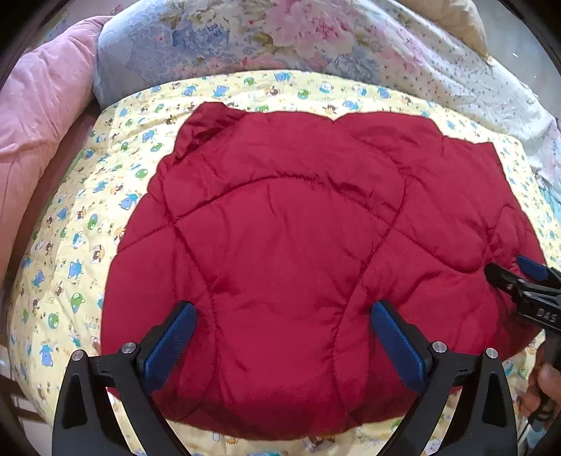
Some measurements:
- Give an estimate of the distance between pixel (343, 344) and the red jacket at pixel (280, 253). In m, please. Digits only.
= 0.062
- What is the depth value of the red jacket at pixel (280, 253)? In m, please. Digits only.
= 0.123
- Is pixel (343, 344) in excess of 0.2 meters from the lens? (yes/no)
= no
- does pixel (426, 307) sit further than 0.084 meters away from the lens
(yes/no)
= yes
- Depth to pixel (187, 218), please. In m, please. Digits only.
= 0.138
